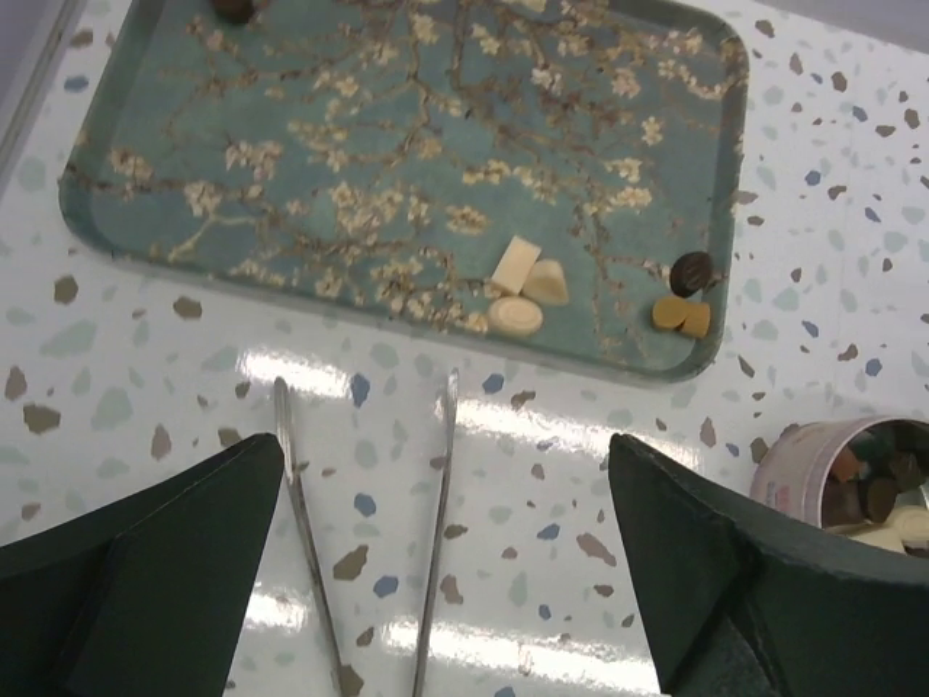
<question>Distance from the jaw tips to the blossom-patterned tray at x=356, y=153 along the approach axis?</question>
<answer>about 288 millimetres</answer>
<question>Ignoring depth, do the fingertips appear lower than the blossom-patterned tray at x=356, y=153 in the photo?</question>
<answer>yes</answer>
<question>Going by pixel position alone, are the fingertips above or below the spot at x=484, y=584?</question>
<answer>above</answer>
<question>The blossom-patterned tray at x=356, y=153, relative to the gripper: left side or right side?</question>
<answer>left</answer>
